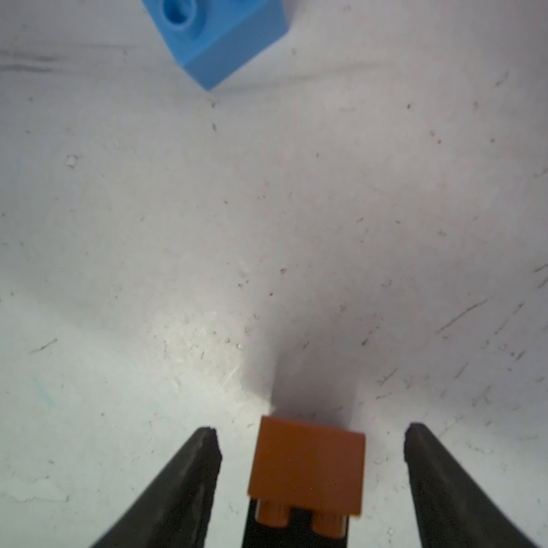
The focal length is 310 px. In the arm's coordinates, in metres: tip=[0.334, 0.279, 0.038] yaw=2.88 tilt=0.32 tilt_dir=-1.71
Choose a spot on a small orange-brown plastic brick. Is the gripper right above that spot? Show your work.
Small orange-brown plastic brick: at (307, 465)
Where the gripper would land: (309, 443)
Gap right in the picture ≈ 0.000 m
Gap up in the picture ≈ -0.003 m
Picture right, in the arm's axes = (cos(yaw), sin(yaw)) = (cos(2.88), sin(2.88)) = (-0.966, 0.259)
Picture up, in the arm's axes = (-sin(yaw), cos(yaw)) = (-0.259, -0.966)
Move = gap right × picture right + gap up × picture up = 0.000 × (-0.966, 0.259) + (-0.003) × (-0.259, -0.966) = (0.001, 0.003) m
New position = tip + move = (0.334, 0.279) + (0.001, 0.003) = (0.335, 0.282) m
Distance to move = √(0.001² + 0.003²) = 0.003 m
Lined up (within 0.02 m)? 0.003 < 0.02, so yes
